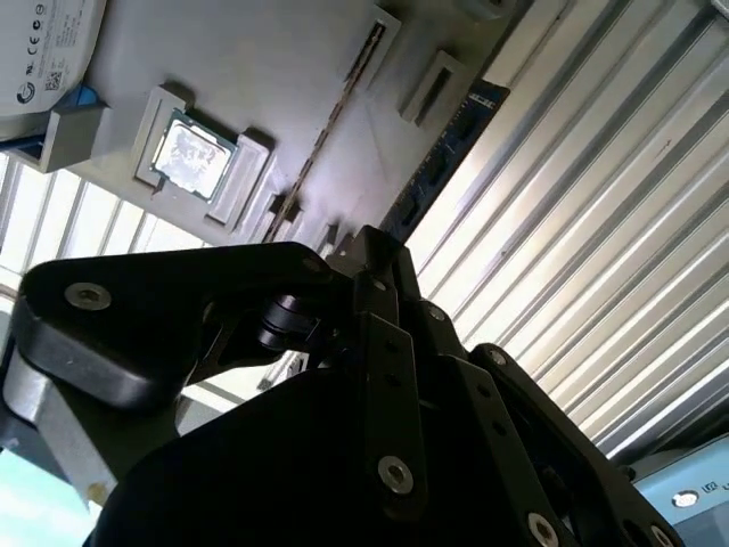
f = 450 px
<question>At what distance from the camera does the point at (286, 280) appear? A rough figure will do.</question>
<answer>Around 10 cm.</answer>
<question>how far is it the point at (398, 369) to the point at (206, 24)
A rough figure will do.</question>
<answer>Somewhere around 21 cm.</answer>
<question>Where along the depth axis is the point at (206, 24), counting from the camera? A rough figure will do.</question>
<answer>The depth is 22 cm.</answer>
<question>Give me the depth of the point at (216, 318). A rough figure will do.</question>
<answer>9 cm, roughly.</answer>
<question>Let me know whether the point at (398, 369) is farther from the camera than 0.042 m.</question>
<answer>Yes.</answer>
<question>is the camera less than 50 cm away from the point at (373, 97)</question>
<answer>Yes.</answer>
